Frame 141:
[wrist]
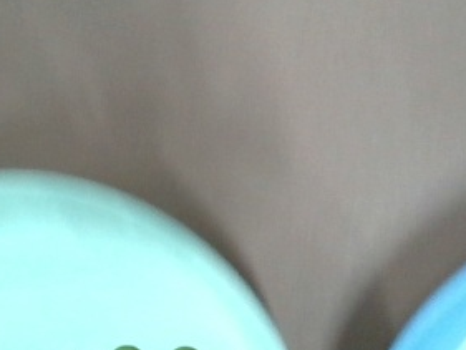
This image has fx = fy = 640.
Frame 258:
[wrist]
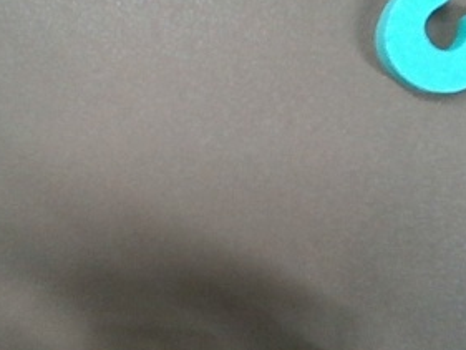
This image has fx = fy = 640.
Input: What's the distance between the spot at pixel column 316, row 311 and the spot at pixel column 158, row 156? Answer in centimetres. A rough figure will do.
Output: About 5cm.
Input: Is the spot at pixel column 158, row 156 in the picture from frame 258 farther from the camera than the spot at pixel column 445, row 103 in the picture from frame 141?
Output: No.
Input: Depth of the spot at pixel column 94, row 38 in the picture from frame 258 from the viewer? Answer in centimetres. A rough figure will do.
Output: About 14cm.
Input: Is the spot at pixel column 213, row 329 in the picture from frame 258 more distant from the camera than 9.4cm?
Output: Yes.
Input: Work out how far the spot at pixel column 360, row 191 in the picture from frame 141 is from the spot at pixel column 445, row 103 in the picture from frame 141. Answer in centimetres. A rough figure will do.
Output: About 4cm.
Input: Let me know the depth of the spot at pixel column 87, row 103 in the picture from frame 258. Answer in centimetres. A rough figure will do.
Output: About 14cm.
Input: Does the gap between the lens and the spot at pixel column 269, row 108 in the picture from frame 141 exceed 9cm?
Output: Yes.
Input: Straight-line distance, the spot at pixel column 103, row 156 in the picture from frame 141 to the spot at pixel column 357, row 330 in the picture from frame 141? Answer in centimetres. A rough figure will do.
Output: About 11cm.
